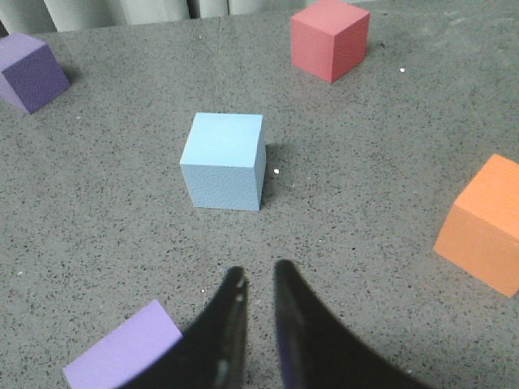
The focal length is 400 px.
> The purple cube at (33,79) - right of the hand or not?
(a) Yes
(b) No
b
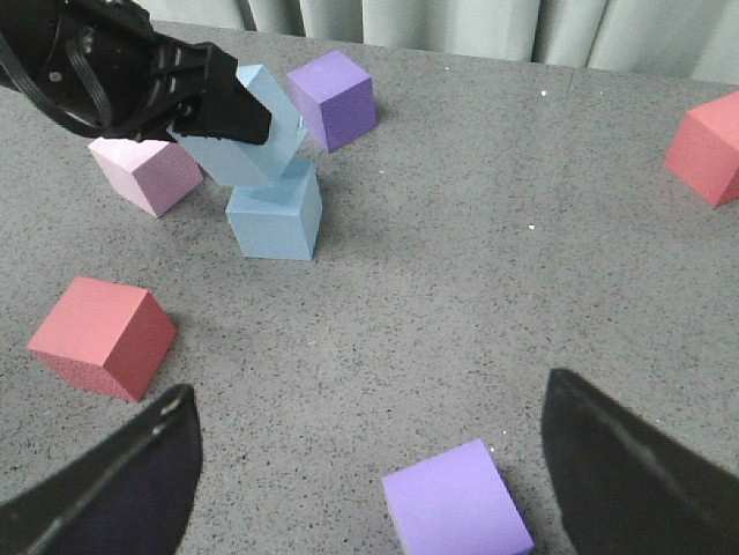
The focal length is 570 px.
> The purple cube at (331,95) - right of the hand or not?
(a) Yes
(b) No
b
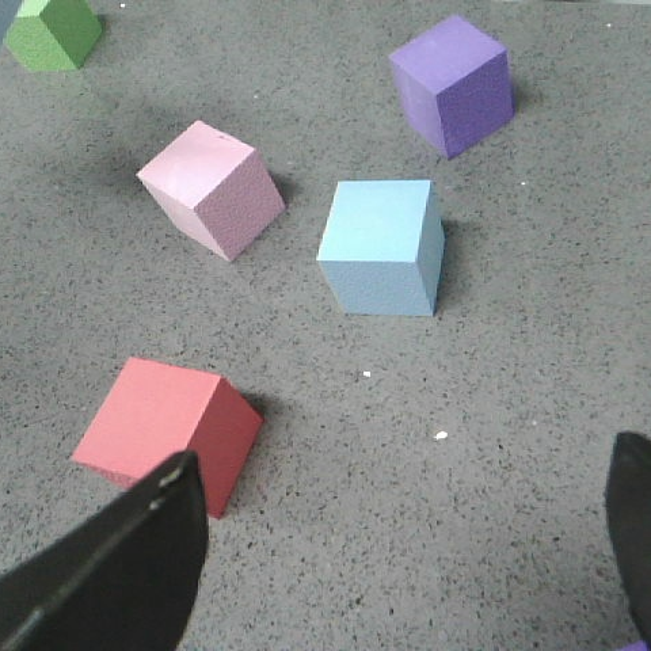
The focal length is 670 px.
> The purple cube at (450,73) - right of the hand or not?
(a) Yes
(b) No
a
